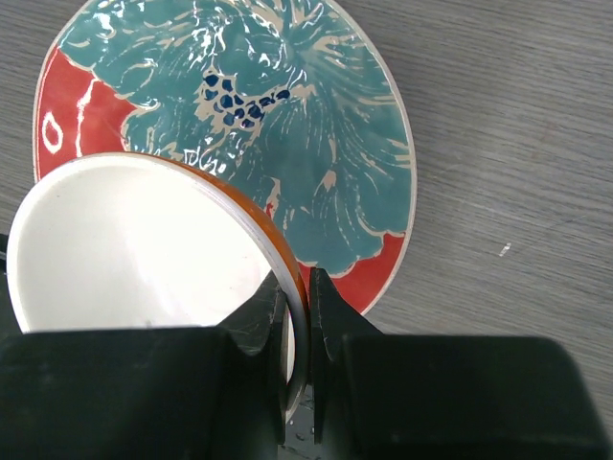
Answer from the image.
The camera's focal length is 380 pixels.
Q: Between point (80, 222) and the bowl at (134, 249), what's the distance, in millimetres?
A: Approx. 23 millimetres
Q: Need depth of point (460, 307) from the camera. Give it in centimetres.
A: Approx. 22.0 centimetres
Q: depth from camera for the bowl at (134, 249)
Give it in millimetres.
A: Approx. 156 millimetres
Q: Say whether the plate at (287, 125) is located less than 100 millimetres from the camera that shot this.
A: No
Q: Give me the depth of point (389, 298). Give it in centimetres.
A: Approx. 22.6 centimetres
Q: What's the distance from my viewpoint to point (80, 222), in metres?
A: Approx. 0.140 metres
